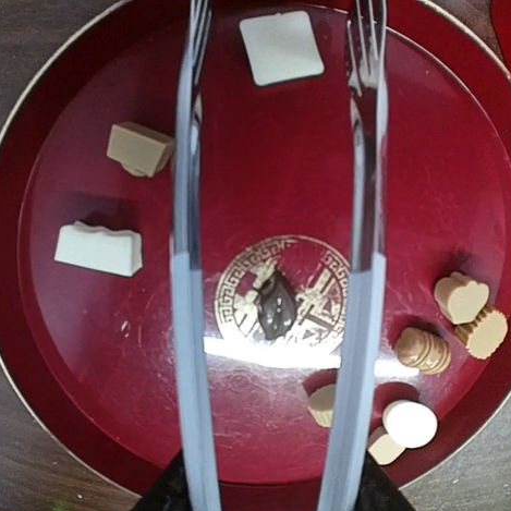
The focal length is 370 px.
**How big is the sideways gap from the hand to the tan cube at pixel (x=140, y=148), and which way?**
2.0 inches to the left

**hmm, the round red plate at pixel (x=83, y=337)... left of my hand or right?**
Left

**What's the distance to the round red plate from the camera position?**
Approx. 6.9 inches

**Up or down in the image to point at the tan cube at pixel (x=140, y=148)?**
Up

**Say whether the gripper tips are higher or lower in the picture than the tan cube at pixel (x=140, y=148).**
Lower

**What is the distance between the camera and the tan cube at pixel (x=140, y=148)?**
Approx. 5.1 inches

